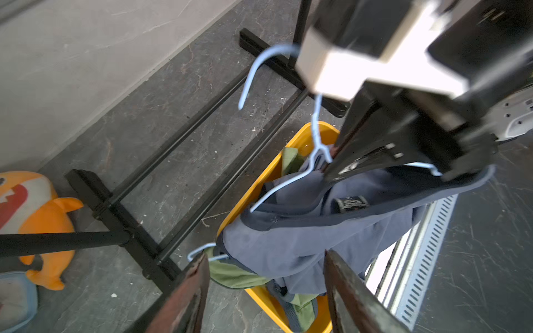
what's the side-to-side gap from the fingers to the black rack @ [126, 234]
Best guess: 11 inches to the left.
you're the gripper. is the large yellow bin @ [300, 141] less than 35 inches from your fingertips? Return a boolean.
True
Along the approach direction, how far must the gripper still advance to reach the black rack @ [126, 234]?
I'd say 8 inches.
